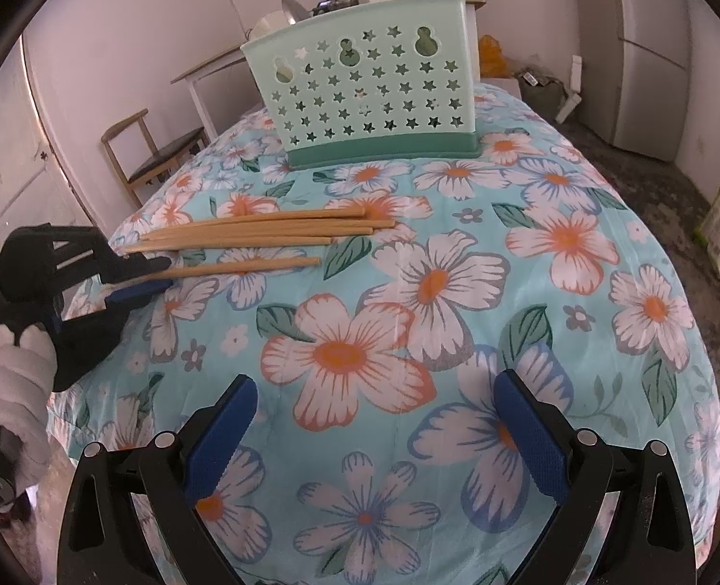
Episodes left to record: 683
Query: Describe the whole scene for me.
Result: A table covered with a flowered cloth fills most of the view, with several thin wooden sticks and a pale green plastic basket on it. Two dark gripper fingers with blue pads reach in from the bottom, and another dark gripper is at the left edge. A wooden chair and pale walls are in the background.
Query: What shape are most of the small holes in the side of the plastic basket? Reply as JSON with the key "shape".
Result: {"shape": "star"}
Query: Does the point at (364, 160) lie farther from the camera than the point at (375, 87)? True or false?
Result: True.
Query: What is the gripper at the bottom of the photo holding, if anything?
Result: The gripper at the bottom is open and holding nothing.
Query: What's the depth to the mint-green star-punched plastic utensil holder seen at (369, 91)? Tell me briefly.
Result: It's 19.2 centimetres away.
Query: Note to self: check how much farther the point at (589, 120) is from the camera than the point at (397, 341). Tell me briefly.
Result: About 111.3 centimetres.
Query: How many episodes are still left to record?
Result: 683 episodes
